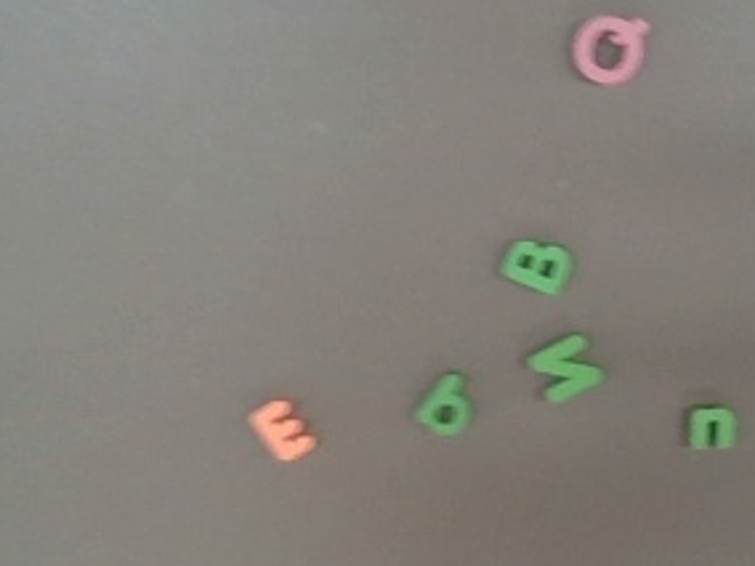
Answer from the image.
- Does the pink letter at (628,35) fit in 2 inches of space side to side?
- yep
